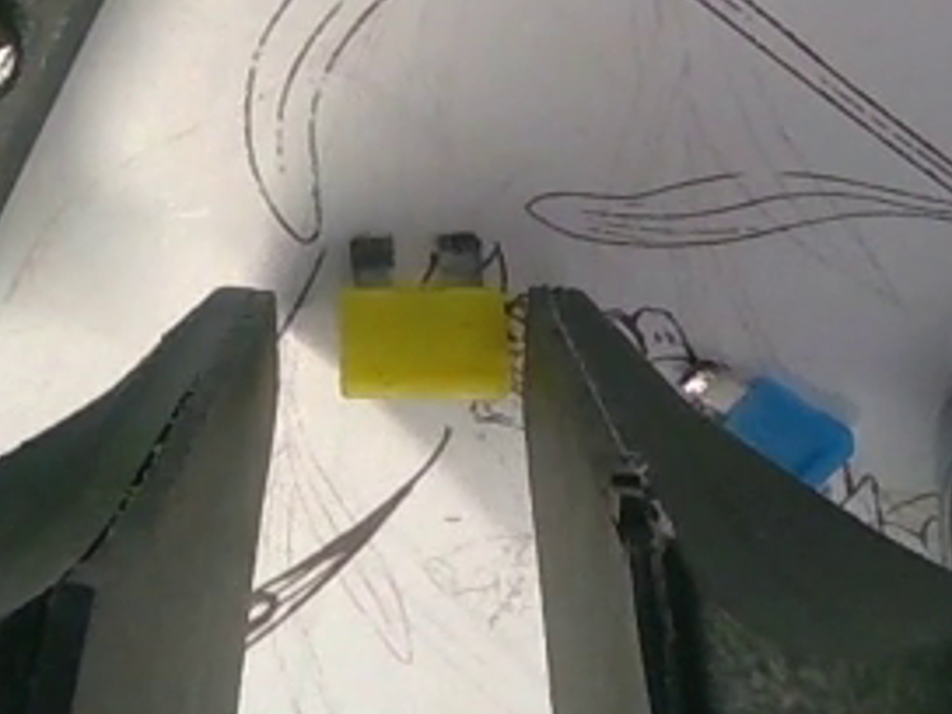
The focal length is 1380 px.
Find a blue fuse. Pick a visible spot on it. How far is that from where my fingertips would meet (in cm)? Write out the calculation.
Where the fingertips would meet: pixel (364, 322), depth ≈ 14.9 cm
Blue fuse: pixel (799, 435), depth ≈ 14.9 cm
Forward = object depth - fingertip depth = 14.9 - 14.9 = 0.0 cm
Right of the fingertips ≈ 4.7 cm
Down from the fingertips ≈ 1.2 cm
Total distance = √(forward² + right² + down²) = √(0.0² + 4.7² + 1.2²) = 4.9 cm
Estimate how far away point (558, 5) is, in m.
0.14
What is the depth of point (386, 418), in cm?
16.1
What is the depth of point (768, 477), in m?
0.09
